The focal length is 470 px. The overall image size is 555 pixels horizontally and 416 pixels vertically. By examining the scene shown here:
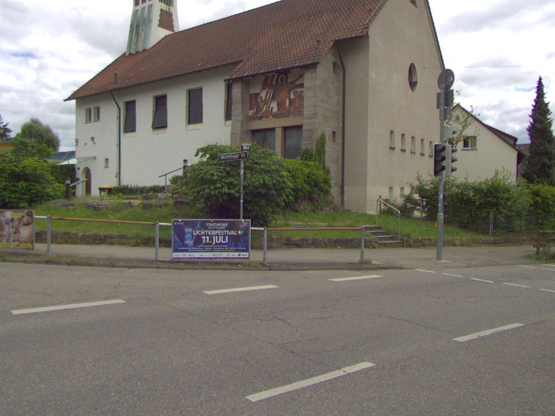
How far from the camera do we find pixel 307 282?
29.2ft

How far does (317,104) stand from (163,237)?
11884mm

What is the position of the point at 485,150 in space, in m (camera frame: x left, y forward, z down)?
(-20.21, 48.37, -5.47)

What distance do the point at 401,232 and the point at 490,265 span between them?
4.22m

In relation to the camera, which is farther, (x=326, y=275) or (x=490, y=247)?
(x=490, y=247)

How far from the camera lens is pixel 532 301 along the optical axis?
26.5ft

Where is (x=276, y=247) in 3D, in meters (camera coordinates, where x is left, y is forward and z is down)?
(0.06, 13.17, 1.06)

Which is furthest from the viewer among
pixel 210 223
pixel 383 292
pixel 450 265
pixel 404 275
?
pixel 450 265

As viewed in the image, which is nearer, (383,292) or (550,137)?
(383,292)

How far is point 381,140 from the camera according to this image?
2452 centimetres

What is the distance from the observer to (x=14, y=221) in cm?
1041

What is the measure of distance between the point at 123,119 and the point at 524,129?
4913 cm

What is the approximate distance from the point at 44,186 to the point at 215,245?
8816 millimetres

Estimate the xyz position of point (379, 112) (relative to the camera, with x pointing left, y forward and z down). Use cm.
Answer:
(-509, 2419, -464)

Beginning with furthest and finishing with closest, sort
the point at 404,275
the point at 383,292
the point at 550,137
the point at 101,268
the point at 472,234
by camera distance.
the point at 550,137
the point at 472,234
the point at 404,275
the point at 101,268
the point at 383,292

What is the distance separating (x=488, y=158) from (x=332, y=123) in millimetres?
30725

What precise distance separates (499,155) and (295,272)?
4358 centimetres

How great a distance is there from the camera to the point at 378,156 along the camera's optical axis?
24.2m

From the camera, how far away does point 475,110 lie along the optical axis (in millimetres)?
43482

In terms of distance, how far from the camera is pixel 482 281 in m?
10.0

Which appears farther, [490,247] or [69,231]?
[490,247]

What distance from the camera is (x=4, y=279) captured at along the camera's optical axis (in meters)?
7.59

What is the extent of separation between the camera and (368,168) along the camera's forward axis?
2324 cm
